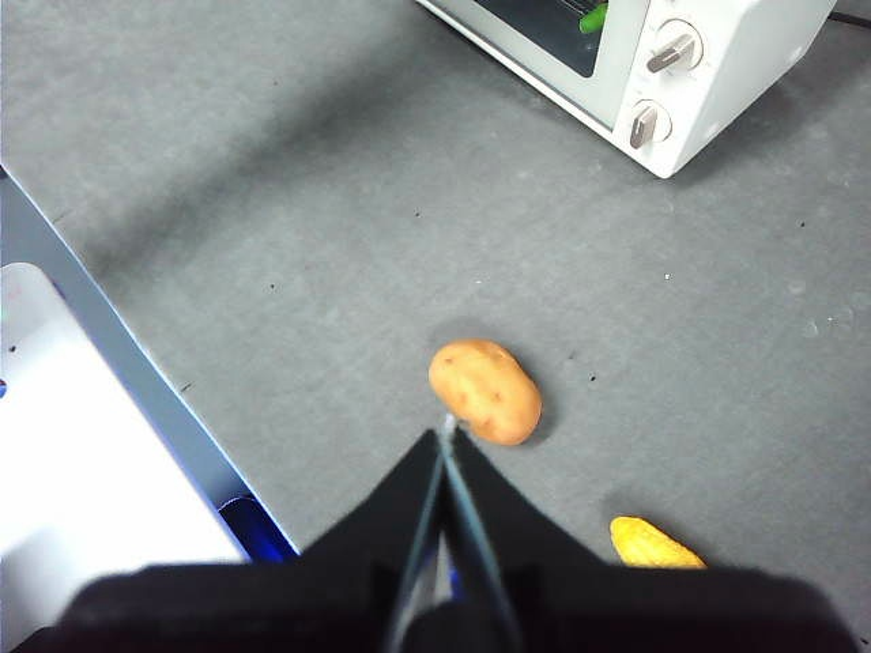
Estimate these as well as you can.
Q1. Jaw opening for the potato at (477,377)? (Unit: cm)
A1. roughly 6 centimetres

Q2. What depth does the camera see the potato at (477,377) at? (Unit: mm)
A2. roughly 439 millimetres

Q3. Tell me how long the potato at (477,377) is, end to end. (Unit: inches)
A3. roughly 3 inches

